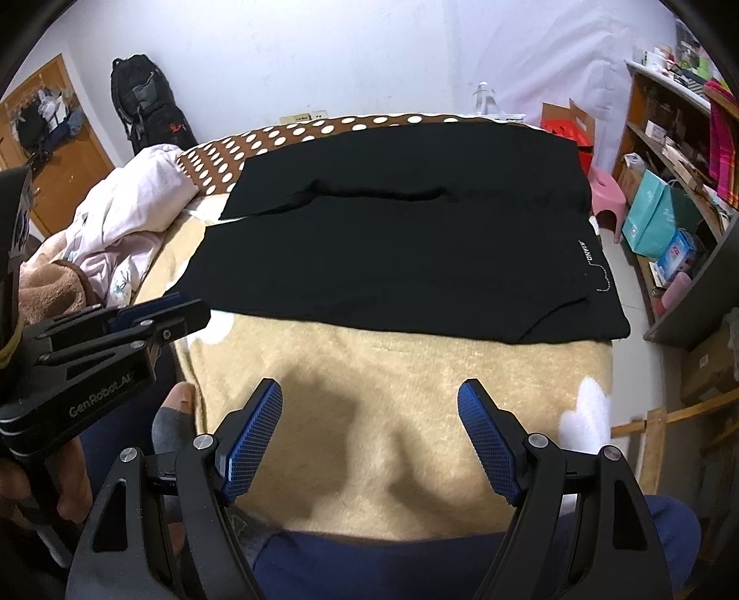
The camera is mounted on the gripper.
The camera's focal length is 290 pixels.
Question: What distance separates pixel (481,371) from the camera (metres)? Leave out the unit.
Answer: 0.234

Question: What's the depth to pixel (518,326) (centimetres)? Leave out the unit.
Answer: 24.1

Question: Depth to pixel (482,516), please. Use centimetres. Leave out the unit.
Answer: 16.7

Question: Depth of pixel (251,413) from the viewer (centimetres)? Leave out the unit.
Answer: 9.0

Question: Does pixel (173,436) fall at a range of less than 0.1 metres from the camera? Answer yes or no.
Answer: No.

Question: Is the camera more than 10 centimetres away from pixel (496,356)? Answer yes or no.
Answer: Yes.

